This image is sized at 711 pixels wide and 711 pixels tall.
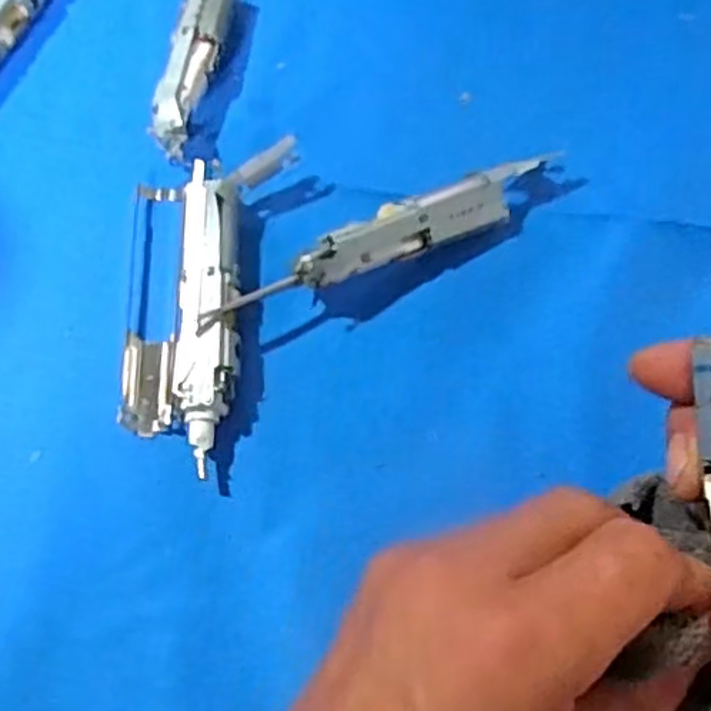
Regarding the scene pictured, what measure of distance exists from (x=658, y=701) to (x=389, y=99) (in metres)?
0.232

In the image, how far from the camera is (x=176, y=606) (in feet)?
0.888

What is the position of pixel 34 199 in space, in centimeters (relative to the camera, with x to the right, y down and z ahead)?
(-12.0, -5.9, 30.9)

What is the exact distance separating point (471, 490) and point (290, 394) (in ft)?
0.230

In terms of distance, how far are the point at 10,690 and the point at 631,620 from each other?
0.610ft

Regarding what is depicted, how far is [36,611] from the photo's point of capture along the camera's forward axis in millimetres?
265

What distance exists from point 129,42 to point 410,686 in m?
0.269

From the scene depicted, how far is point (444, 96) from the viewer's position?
0.334 meters

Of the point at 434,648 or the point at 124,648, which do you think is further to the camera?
the point at 124,648

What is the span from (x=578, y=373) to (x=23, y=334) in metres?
0.196

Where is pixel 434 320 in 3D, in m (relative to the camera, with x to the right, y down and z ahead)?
(0.028, -0.013, 0.302)

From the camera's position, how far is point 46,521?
27.4 cm

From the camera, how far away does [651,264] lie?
30.5cm

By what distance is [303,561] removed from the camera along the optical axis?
0.277 metres

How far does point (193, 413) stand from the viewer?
0.273 m

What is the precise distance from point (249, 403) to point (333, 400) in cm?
2.9

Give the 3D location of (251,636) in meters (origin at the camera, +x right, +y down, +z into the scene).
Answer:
(-0.033, 0.089, 0.269)

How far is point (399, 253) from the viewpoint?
0.291 meters

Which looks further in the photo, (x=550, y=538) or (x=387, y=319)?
(x=387, y=319)

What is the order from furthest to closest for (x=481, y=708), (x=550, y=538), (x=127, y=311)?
(x=127, y=311) → (x=550, y=538) → (x=481, y=708)

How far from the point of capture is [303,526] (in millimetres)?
279

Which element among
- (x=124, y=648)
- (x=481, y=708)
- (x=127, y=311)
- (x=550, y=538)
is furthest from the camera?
(x=127, y=311)

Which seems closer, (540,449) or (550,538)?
(550,538)
